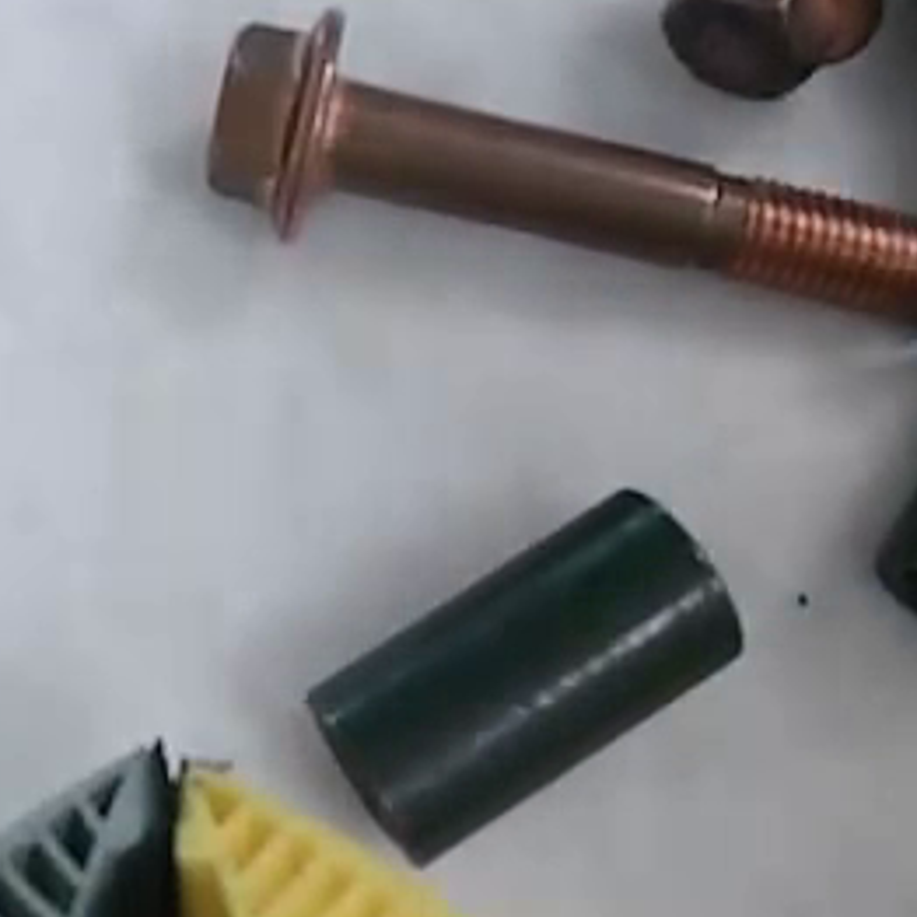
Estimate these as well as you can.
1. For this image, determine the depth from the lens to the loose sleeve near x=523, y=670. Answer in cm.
13.5
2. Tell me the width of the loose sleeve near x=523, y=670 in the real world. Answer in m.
0.018
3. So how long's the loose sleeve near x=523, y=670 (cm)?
3.6
